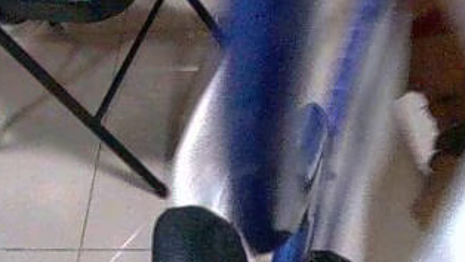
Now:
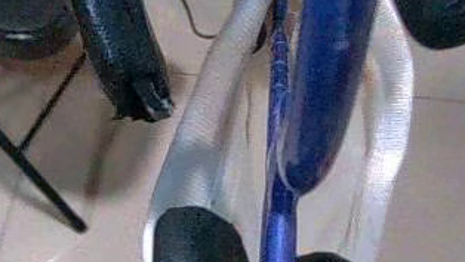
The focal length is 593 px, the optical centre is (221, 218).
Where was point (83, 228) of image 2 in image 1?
[166, 193]
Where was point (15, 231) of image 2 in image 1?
[100, 203]
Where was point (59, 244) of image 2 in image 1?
[144, 212]
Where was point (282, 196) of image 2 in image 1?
on the gripper
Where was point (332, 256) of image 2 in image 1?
on the gripper
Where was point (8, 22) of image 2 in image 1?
out of view
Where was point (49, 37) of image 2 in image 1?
out of view
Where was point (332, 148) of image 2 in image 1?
on the gripper
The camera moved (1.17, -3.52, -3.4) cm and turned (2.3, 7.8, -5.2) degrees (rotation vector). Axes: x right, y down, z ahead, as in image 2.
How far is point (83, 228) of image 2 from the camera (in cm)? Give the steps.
In image 1: (166, 193)
Lens distortion: small
Corrected for the turn = (166, 193) rotated by (-2.3, -7.8, 5.2) degrees = (85, 208)
Shift in y = 208 - 228 = -20 px
Pixels from centre = 208 - 218 = -10 px
Depth = (focal length * move down - pixels from centre * move ahead) / shift = (593 * (-3.52) - (-10) * (-3.4)) / (-20) = (-2087.36 - 34) / (-20) = -2121.36 / (-20) = 106.1 cm
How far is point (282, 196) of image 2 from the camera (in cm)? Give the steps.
In image 1: it moves with the camera, so can't triangulate
Estimated depth ≈ 8.7 cm
